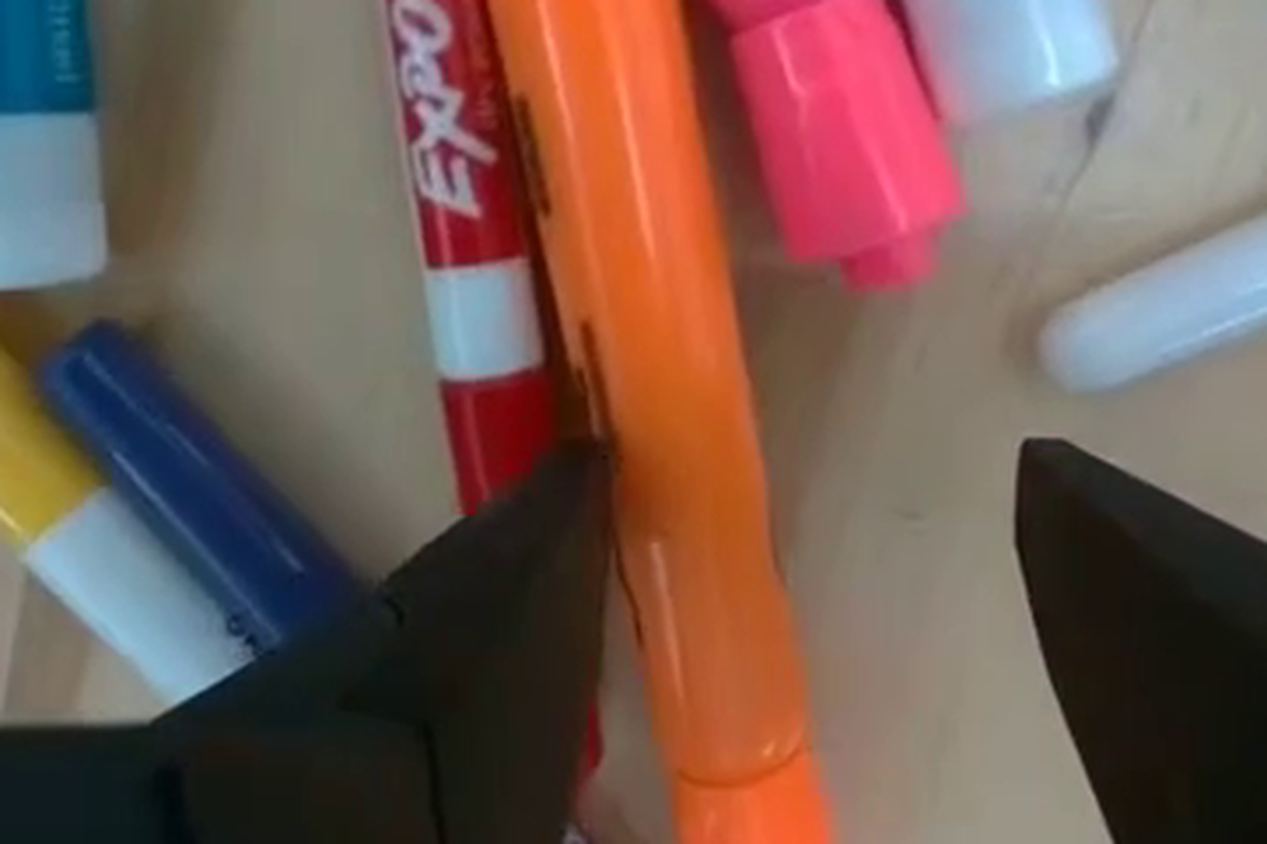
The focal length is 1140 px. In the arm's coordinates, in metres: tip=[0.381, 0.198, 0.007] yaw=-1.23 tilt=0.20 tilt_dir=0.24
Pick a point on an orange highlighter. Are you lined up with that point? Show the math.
Orange highlighter: pixel (635, 313)
Going straight down, the gripper lands at: (793, 432)
Offset right in the picture ≈ -0.017 m
Offset up in the picture ≈ 0.016 m
Picture right, in the arm's axes = (cos(yaw), sin(yaw)) = (cos(-1.23), sin(-1.23)) = (0.334, -0.942)
Picture up, in the arm's axes = (-sin(yaw), cos(yaw)) = (0.942, 0.334)
Move = offset right × picture right + offset up × picture up = -0.017 × (0.334, -0.942) + 0.016 × (0.942, 0.334) = (0.009, 0.021) m
Goal = tip + move = (0.381, 0.198) + (0.009, 0.021) = (0.390, 0.219) m
Distance to move = √(0.009² + 0.021²) = 0.023 m
Lined up (within 0.02 m)? 0.023 ≥ 0.02, so no
